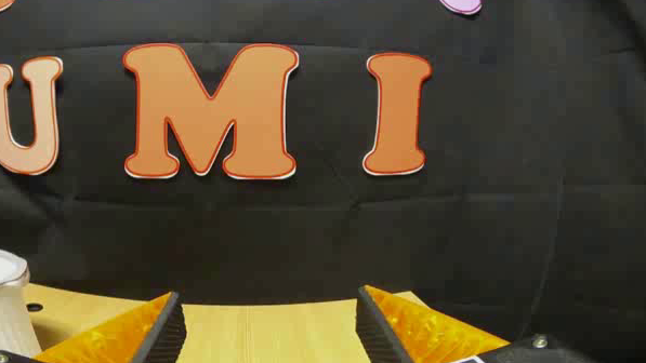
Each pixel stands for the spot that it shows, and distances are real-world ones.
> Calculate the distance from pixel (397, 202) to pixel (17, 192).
88.6 cm
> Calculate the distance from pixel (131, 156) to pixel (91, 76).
20.6 cm
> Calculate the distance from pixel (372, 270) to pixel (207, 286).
39.4 cm
